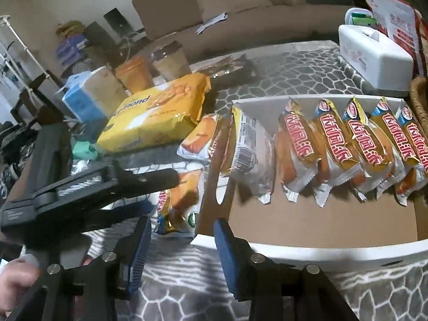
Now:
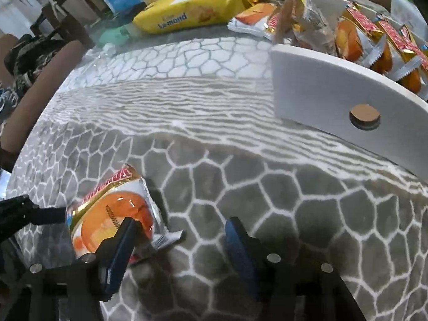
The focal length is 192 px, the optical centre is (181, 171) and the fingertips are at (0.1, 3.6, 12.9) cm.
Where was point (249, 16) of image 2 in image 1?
[193, 142]
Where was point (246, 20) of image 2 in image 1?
[192, 148]
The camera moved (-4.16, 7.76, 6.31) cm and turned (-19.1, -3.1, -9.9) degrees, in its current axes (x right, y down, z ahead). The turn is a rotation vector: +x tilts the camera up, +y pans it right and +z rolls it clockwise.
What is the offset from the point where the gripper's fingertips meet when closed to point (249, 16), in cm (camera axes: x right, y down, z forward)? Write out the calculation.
Match in image 1: (193, 142)
Lens distortion: too large to triangulate
Depth by eye ≈ 17.0 cm
Right of the camera ≈ 8.5 cm
Down from the camera ≈ -19.6 cm
Offset = (right, down, depth) − fingertips = (8.5, -19.6, 17.0) − (0.1, 3.6, 12.9) = (8.4, -23.2, 4.1) cm
If I closed now, would that point be between the fingertips? no
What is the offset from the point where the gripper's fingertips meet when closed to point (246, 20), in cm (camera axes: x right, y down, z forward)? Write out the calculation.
Match in image 1: (192, 148)
Lens distortion: too large to triangulate
Depth by eye ≈ 17.4 cm
Right of the camera ≈ 8.1 cm
Down from the camera ≈ -18.9 cm
Offset = (right, down, depth) − fingertips = (8.1, -18.9, 17.4) − (0.1, 3.6, 12.9) = (8.0, -22.5, 4.5) cm
If I closed now, would that point be between the fingertips? no
